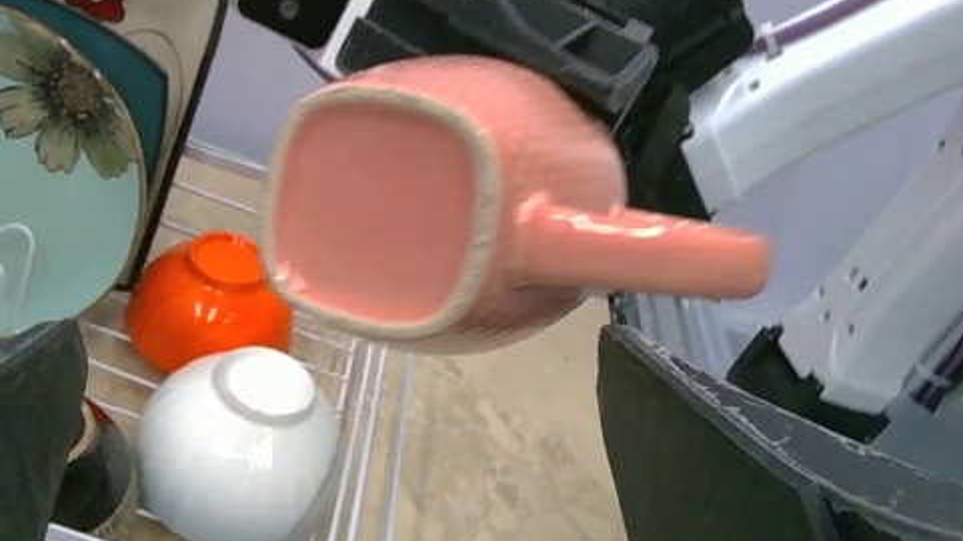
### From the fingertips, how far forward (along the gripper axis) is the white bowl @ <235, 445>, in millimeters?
roughly 115 mm

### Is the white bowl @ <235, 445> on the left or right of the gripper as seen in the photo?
left

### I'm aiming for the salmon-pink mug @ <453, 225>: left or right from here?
right

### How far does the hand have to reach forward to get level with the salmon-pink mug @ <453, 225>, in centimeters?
roughly 2.5 cm

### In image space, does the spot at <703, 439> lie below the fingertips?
yes

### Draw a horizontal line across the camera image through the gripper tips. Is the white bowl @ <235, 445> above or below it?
below

